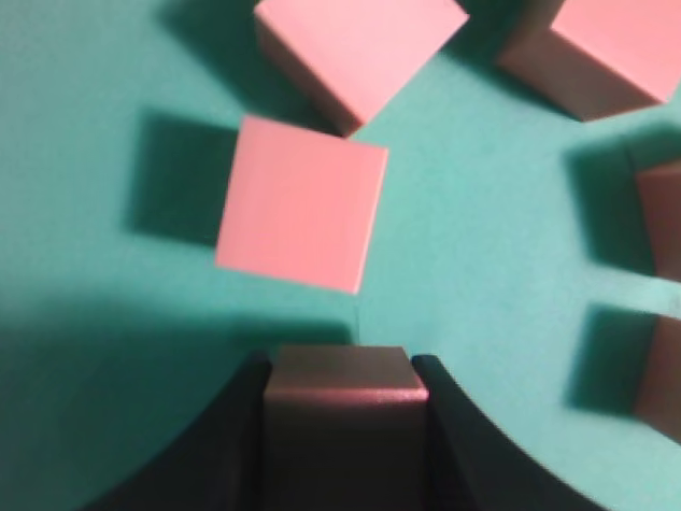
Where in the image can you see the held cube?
(344, 423)

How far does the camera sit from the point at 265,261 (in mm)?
104

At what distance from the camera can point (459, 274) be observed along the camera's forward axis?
0.462ft

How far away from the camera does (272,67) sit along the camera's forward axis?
12.8 centimetres

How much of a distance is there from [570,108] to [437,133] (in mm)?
35

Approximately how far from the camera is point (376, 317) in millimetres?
139

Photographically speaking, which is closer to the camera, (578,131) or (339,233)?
(339,233)

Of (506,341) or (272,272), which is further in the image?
(506,341)

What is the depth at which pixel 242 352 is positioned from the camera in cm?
13.5

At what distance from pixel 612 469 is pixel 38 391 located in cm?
15.3

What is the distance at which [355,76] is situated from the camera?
103mm

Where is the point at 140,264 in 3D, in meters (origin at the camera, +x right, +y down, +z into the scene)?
(-0.049, 0.002, 0.130)

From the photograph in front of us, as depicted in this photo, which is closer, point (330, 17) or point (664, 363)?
point (330, 17)

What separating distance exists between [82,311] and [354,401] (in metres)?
0.074

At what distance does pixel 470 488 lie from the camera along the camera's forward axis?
7.7 cm

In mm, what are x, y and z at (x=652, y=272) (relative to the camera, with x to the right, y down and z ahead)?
(86, 5, 147)

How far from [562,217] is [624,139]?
0.027 metres

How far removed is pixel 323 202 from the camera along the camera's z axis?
104 millimetres
